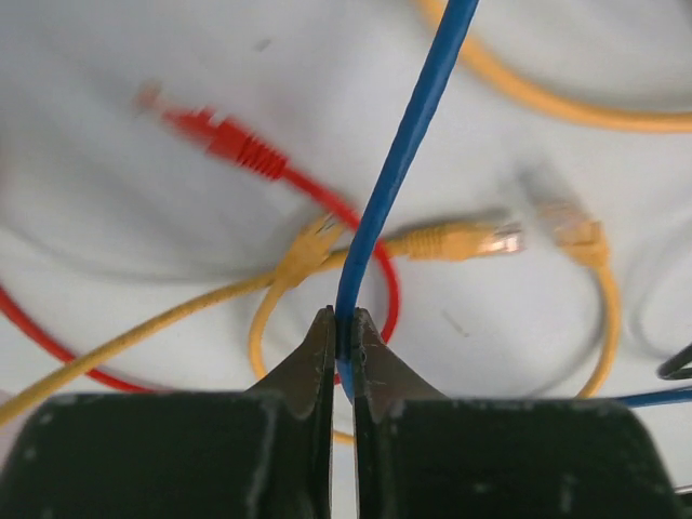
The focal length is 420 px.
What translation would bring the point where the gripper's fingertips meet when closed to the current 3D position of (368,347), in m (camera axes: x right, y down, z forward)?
(0.006, 0.003, -0.047)

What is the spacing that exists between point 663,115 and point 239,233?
14.6cm

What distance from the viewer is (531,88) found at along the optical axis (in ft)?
0.398

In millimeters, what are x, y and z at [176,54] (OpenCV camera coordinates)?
(-49, -58, 118)

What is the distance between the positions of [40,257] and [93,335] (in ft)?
0.169

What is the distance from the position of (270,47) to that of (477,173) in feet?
0.253

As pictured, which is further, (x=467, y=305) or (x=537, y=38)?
(x=467, y=305)

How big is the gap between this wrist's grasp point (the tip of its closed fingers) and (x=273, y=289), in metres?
0.040

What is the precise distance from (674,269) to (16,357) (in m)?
0.314

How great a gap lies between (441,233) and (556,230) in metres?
0.046

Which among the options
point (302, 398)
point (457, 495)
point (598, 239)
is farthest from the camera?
point (598, 239)

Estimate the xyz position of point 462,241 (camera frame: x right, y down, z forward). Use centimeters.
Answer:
(4.1, -0.8, 15.4)

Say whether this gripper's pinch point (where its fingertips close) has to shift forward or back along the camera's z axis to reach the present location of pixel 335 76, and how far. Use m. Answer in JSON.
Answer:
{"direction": "back", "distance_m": 0.027}

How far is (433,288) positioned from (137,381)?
0.169 meters

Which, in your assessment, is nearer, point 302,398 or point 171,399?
point 171,399

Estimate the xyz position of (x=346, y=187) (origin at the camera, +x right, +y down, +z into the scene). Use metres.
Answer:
(-0.001, -0.026, 0.148)

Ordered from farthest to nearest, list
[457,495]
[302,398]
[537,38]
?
[537,38], [302,398], [457,495]

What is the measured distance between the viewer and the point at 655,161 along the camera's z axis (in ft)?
0.463

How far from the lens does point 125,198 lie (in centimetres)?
15.0

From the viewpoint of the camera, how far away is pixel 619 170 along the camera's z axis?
143 millimetres

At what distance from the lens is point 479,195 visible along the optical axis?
0.493 ft

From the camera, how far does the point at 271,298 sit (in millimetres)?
178

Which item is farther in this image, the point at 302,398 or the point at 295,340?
the point at 295,340

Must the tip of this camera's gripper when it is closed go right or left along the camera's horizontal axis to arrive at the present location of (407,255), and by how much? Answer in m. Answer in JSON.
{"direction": "right", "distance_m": 0.025}

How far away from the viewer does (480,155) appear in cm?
14.0

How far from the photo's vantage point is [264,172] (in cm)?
13.1

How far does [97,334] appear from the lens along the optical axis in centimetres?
20.4
